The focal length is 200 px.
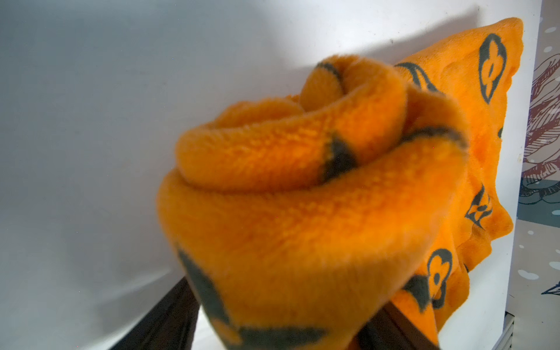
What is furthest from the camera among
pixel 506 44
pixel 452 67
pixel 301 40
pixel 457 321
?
pixel 457 321

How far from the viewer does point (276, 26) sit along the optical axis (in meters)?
0.105

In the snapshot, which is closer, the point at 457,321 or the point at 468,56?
the point at 468,56

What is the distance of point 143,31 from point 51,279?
0.099 metres

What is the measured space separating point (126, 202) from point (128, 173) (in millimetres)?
12

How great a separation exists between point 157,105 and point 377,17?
154 mm

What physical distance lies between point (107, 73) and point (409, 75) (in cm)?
16.9

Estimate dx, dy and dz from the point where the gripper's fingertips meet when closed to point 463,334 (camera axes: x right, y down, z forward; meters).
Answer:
(0.289, 0.187, 0.210)

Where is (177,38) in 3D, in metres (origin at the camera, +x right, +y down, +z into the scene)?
(-0.043, -0.054, 0.085)

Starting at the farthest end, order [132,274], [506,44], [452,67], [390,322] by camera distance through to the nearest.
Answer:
[506,44] → [452,67] → [132,274] → [390,322]

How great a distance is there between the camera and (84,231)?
3.12 inches

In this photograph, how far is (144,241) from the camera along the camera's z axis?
0.090 m

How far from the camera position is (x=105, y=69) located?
75 millimetres

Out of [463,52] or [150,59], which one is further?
[463,52]

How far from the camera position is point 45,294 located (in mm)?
76

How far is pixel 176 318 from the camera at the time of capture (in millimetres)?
72

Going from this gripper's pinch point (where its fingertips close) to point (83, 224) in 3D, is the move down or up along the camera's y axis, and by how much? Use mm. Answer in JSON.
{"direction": "up", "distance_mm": 30}

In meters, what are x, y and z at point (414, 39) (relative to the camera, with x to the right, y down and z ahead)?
(0.112, -0.101, 0.160)

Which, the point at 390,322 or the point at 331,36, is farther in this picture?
the point at 331,36

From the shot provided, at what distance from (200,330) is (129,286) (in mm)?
45

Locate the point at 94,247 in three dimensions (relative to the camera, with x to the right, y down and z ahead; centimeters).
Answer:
(-7.6, 2.9, 8.1)

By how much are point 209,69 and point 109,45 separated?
37mm

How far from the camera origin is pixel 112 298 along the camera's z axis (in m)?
0.086

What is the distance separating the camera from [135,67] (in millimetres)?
80

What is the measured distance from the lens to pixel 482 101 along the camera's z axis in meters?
0.182

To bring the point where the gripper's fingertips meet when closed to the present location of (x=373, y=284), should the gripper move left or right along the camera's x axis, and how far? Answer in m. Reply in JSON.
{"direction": "right", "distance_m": 0.025}

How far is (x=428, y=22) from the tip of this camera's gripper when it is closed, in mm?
225
